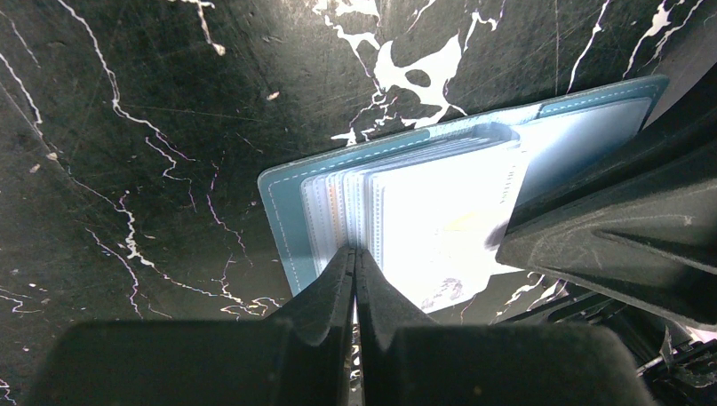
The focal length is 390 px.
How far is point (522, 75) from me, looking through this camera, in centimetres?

12.9 cm

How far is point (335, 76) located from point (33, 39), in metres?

0.064 m

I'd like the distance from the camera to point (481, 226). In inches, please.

6.1 in

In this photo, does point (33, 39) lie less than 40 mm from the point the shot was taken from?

no

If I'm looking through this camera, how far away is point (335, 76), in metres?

0.104 m

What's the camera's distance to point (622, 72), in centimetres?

14.7 cm

